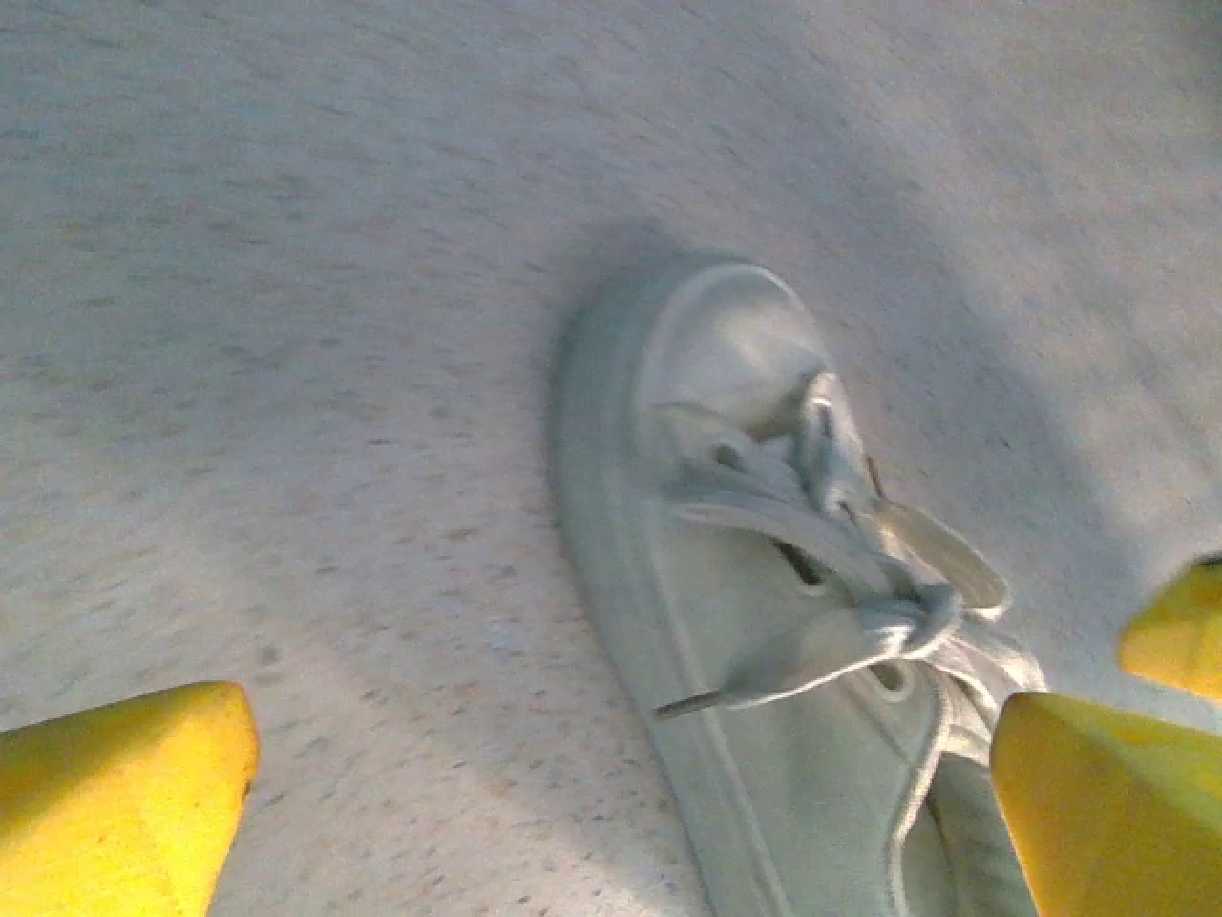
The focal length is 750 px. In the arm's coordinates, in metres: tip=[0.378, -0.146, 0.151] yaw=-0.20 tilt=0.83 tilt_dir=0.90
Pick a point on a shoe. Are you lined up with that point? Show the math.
Shoe: at (808, 650)
Where the gripper would land if lowered straight down: (409, 682)
Gap right in the picture ≈ 0.076 m
Gap up in the picture ≈ 0.010 m
Picture right, in the arm's axes = (cos(yaw), sin(yaw)) = (cos(-0.20), sin(-0.20)) = (0.980, -0.199)
Picture up, in the arm's axes = (-sin(yaw), cos(yaw)) = (0.199, 0.980)
Move = gap right × picture right + gap up × picture up = 0.076 × (0.980, -0.199) + 0.010 × (0.199, 0.980) = (0.076, -0.005) m
Goal = tip + move = (0.378, -0.146) + (0.076, -0.005) = (0.454, -0.151) m
Distance to move = √(0.076² + (-0.005)²) = 0.076 m
Lined up (within 0.02 m)? 0.076 ≥ 0.02, so no
